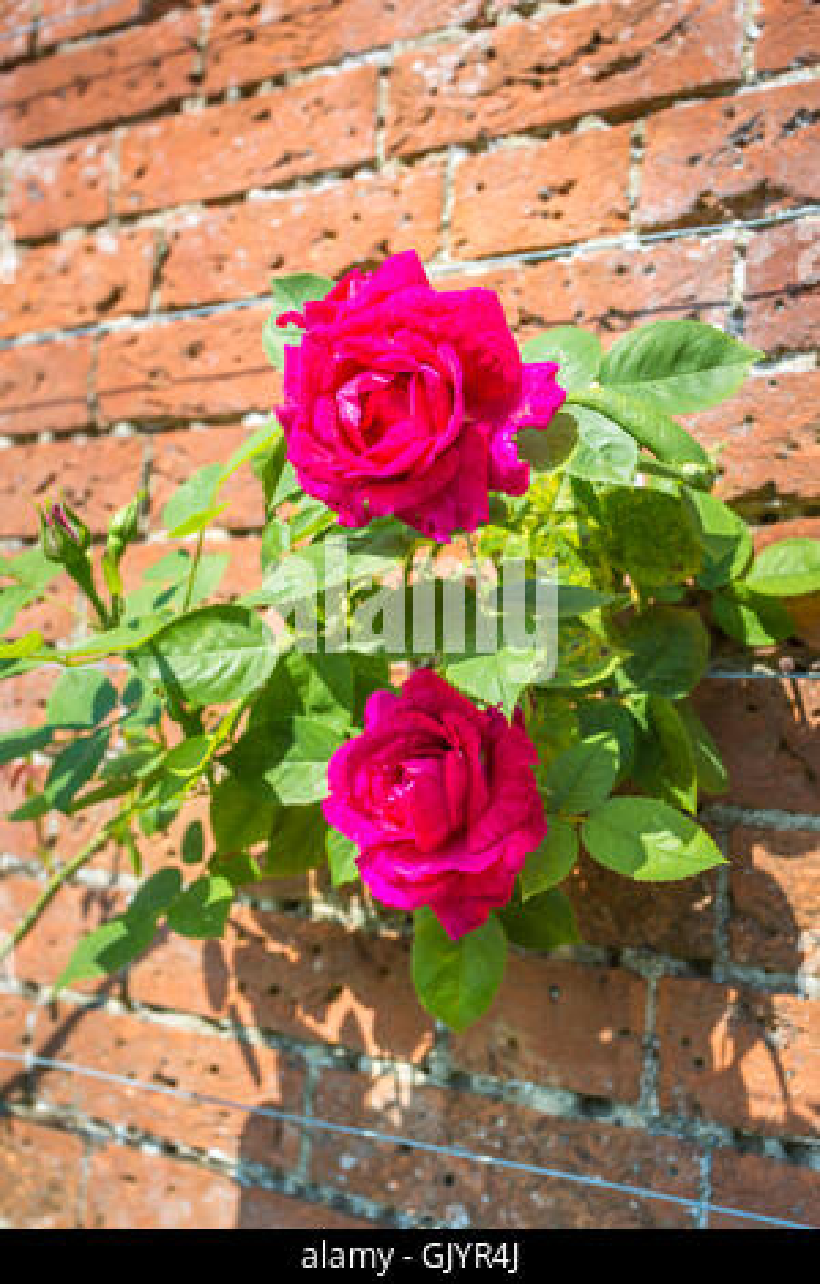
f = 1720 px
Which one is deeper in the image, the red brick at (496, 1140) or the green leaf at (679, 364)?
Answer: The red brick, it's more distant.
0.84 in: is the green leaf at (679, 364) wider than that?
Answer: Yep
Do you think the green leaf at (679, 364) or the red brick at (496, 1140) is bigger in real life?
Answer: The red brick is the larger one.
